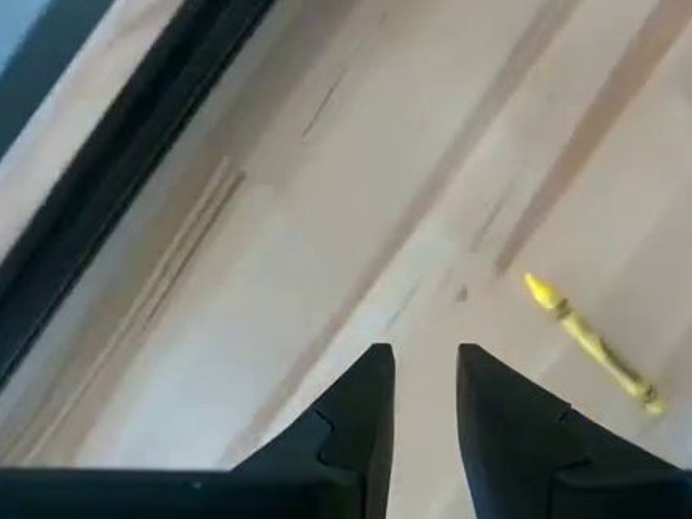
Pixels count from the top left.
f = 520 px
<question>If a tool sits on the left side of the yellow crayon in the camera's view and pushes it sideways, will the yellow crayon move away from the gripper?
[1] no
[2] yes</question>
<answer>[2] yes</answer>
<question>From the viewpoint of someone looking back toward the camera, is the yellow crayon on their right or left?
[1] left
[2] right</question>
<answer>[1] left</answer>
